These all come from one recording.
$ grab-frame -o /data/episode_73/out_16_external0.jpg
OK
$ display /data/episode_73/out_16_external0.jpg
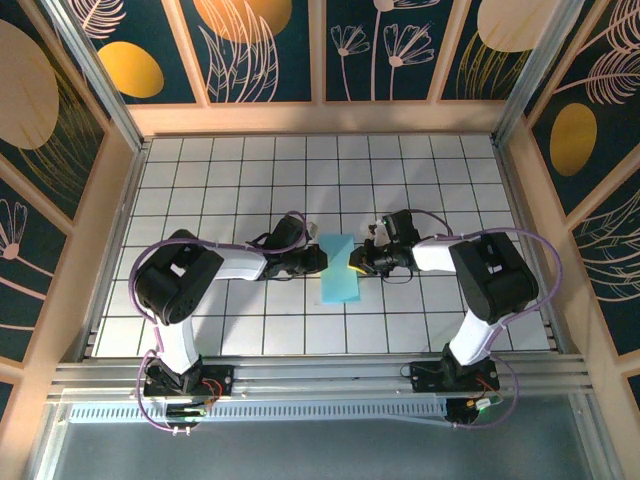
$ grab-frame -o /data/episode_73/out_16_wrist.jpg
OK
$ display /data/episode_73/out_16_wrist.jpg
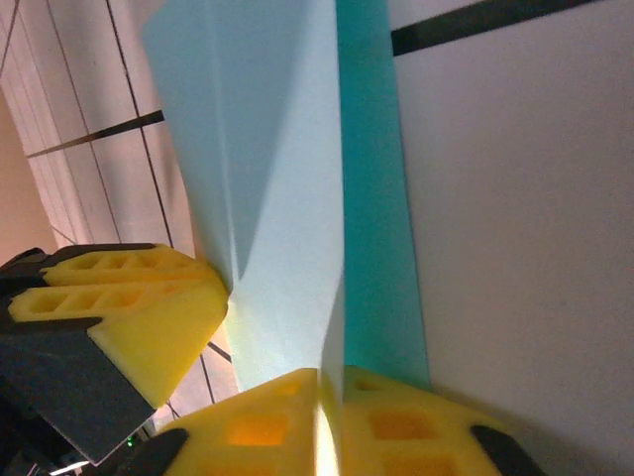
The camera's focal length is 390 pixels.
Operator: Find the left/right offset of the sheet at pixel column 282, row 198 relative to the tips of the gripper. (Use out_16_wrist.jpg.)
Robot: Left by 1.0 cm.
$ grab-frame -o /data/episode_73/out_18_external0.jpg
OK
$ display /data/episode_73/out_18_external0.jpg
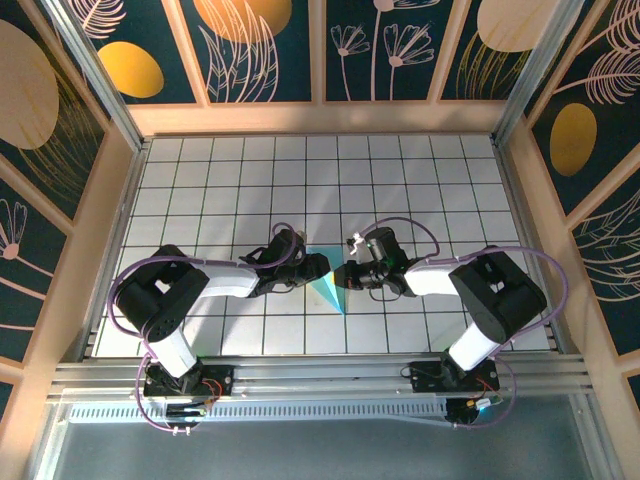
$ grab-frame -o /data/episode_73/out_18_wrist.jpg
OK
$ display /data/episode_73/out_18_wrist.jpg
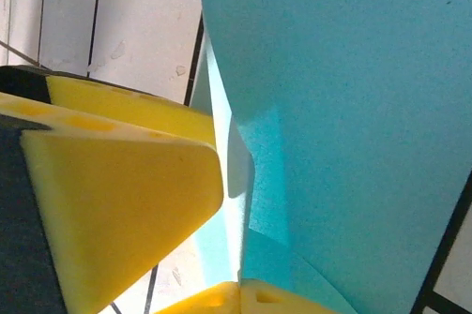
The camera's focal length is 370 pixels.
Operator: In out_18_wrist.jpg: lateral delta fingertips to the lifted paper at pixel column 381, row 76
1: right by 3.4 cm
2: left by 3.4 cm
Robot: 1
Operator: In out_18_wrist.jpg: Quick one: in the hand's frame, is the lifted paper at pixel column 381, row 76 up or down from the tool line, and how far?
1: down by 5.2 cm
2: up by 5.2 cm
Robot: 2
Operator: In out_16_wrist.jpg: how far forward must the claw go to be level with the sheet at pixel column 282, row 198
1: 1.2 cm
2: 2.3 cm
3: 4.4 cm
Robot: 2
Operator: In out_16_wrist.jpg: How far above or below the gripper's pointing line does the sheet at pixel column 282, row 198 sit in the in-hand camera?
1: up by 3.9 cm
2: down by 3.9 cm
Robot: 1
